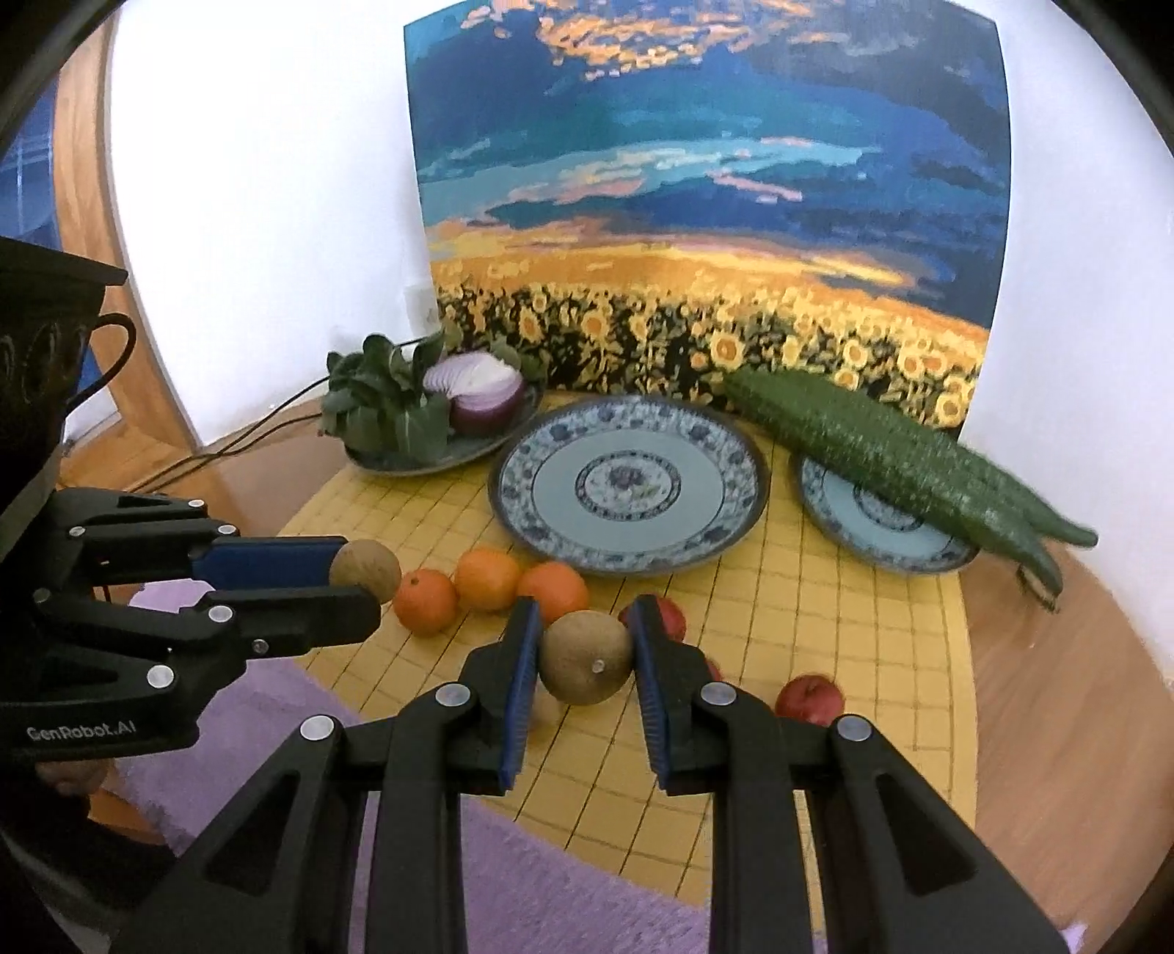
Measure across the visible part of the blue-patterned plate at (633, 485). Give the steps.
Actual size ≈ 17.2 cm
Edges: (489, 485), (768, 485)
Size in pixels = 768 - 489 = 279 px
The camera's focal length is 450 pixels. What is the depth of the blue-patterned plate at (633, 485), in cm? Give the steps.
Depth = focal length × actual size / size in pixels = 450 × 17.2 / 279 = 27.7 cm
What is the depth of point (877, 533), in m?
0.24
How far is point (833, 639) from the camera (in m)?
0.19
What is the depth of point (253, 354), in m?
0.41
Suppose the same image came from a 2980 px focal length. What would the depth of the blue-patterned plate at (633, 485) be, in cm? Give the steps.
Depth = focal length × actual size / size in pixels = 2980 × 17.2 / 279 = 183.7 cm
